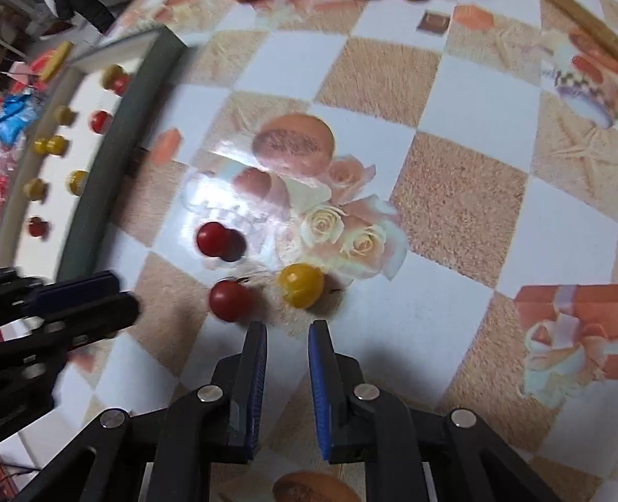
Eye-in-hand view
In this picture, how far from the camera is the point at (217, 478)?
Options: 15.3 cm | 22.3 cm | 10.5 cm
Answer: 15.3 cm
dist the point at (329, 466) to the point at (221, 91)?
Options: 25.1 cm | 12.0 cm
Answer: 25.1 cm
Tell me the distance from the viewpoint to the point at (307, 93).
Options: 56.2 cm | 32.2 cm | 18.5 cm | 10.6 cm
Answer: 18.5 cm
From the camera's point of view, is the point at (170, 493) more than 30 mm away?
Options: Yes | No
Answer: Yes
